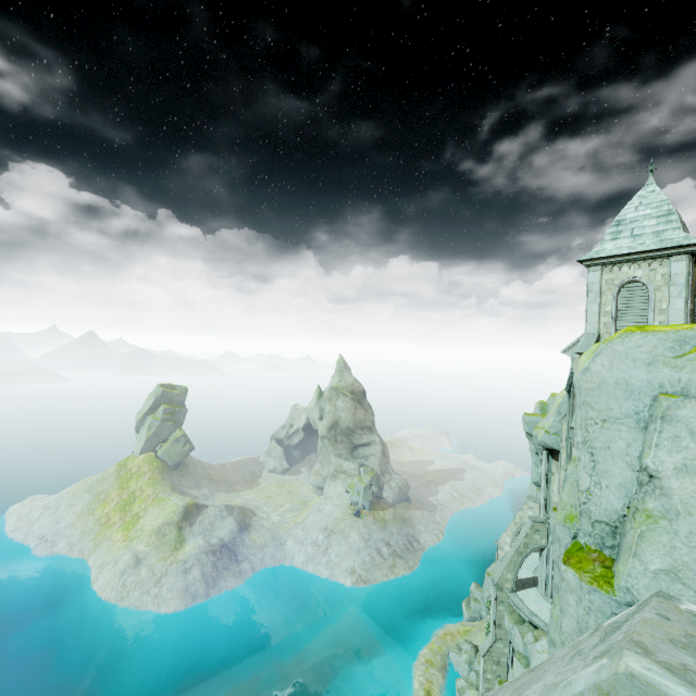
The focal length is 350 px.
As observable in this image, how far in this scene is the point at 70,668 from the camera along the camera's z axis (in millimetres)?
41812

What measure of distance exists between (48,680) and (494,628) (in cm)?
5104

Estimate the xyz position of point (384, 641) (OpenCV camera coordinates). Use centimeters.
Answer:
(488, 3929, 4666)

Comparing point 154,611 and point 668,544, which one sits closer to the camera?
point 668,544

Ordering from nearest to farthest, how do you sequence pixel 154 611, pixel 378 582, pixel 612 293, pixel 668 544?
pixel 668 544 → pixel 612 293 → pixel 154 611 → pixel 378 582

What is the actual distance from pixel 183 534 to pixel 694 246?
67894mm

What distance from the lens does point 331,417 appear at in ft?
241

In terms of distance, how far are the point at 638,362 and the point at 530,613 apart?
106ft

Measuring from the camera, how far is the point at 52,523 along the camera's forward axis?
62.8m

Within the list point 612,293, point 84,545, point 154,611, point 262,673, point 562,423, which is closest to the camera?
point 612,293

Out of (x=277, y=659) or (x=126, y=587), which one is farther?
(x=126, y=587)

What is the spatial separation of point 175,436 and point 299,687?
49.9 m

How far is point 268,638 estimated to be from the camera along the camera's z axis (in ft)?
152

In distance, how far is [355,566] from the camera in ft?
180

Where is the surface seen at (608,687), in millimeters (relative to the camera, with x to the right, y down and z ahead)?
(1339, 1747, 1789)

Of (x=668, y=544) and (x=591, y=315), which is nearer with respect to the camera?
(x=668, y=544)

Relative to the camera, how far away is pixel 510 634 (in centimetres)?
3011

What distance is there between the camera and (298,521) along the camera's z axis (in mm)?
64062

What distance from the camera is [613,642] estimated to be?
2.01 meters

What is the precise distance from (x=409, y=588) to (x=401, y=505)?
16.4m

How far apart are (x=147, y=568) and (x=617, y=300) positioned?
210 feet

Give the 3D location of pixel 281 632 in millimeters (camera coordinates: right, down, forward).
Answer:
(-9033, 38408, 47000)

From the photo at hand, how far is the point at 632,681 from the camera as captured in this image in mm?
1715
